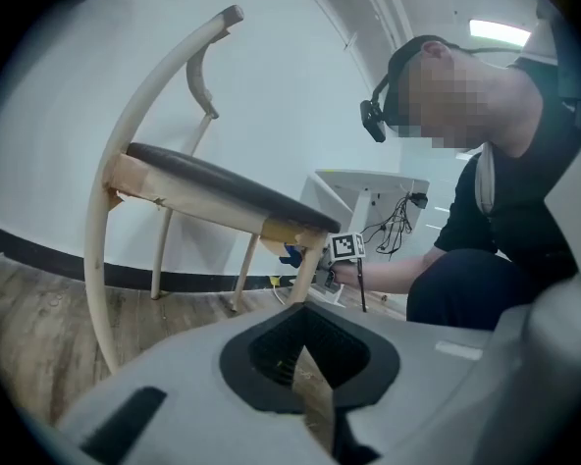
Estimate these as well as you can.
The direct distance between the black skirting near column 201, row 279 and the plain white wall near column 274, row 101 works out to 869 mm.
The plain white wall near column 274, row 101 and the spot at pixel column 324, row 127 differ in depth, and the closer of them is the plain white wall near column 274, row 101.
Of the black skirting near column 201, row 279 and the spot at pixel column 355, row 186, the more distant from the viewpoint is the spot at pixel column 355, row 186.
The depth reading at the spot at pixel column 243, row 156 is 567 mm.
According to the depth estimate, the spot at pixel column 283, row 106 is 607 mm from the camera.
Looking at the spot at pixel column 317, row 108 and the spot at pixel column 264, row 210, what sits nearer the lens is the spot at pixel column 264, row 210.
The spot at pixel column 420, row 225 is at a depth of 1299 mm.
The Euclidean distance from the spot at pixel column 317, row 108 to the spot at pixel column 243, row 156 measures 607 mm.
